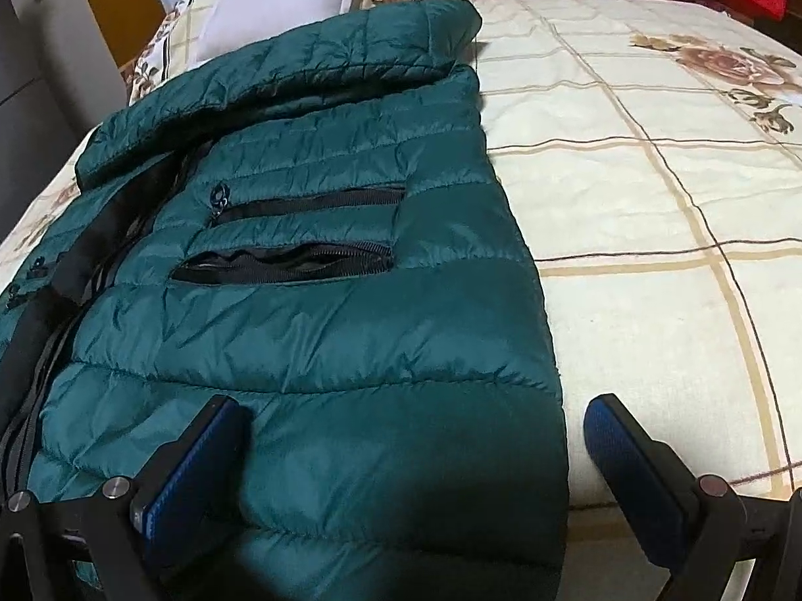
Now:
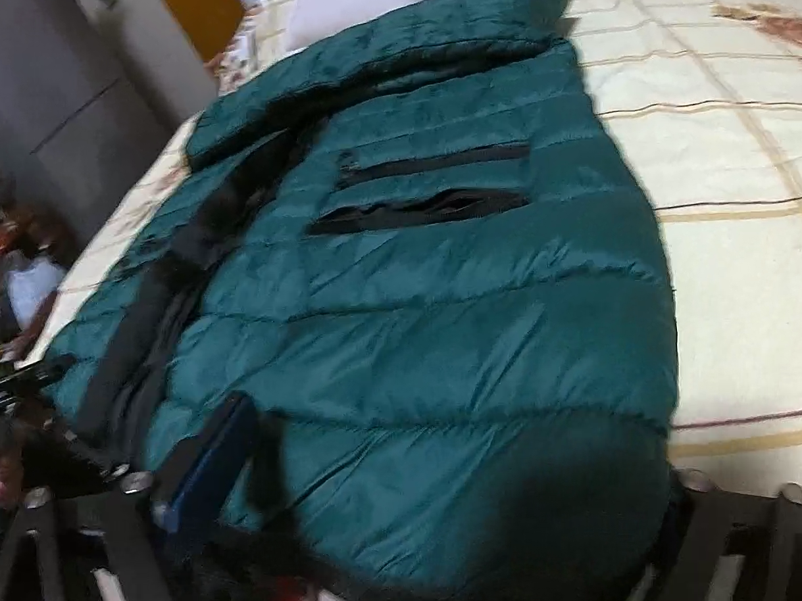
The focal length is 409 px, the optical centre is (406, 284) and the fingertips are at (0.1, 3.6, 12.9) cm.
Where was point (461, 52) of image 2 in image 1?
[356, 77]
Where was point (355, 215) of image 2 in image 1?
[217, 262]
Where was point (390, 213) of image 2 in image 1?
[251, 263]
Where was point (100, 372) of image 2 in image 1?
out of view
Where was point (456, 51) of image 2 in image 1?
[350, 76]
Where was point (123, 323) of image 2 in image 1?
[3, 361]
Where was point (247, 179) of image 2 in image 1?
[128, 206]
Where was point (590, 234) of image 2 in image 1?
[459, 320]
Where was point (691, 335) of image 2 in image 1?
[578, 408]
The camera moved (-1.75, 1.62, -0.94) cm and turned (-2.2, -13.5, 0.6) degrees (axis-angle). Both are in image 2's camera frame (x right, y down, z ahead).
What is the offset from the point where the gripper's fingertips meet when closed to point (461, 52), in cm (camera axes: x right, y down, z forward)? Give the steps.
Match in image 1: (356, 77)
Lens distortion: too large to triangulate
Depth ≈ 27.1 cm
Right of the camera ≈ 4.2 cm
Down from the camera ≈ -17.6 cm
From the fingertips = (right, down, depth) - fingertips = (4.2, -17.6, 27.1) - (0.1, 3.6, 12.9) = (4.1, -21.2, 14.2) cm
Between the fingers? no
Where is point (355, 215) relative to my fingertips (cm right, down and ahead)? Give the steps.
Match in image 1: (217, 262)
Lens distortion: small
Without the rotation = (217, 262) rotated by (2.2, 13.5, -0.6) degrees = (324, 250)
Shift in y = 250 - 215 = 35 px
Pixels from centre = 250 - 284 = -34 px
Depth = (focal length × move down - pixels from centre × move ahead) / shift = (409 × 1.62 - (-34) × (-0.94)) / 35 = (662.58 - 31.96) / 35 = 630.62 / 35 = 18.0 cm
Right of the camera = (x - centre x) × depth / focal length = (355 - 406) × 18.0 / 409 = -2.2 cm
Down from the camera = (y - centre y) × depth / focal length = (215 - 284) × 18.0 / 409 = -3.0 cm
From the fingertips = (right, down, depth) - fingertips = (-2.2, -3.0, 18.0) - (0.1, 3.6, 12.9) = (-2.3, -6.6, 5.1) cm
Between the fingers? no
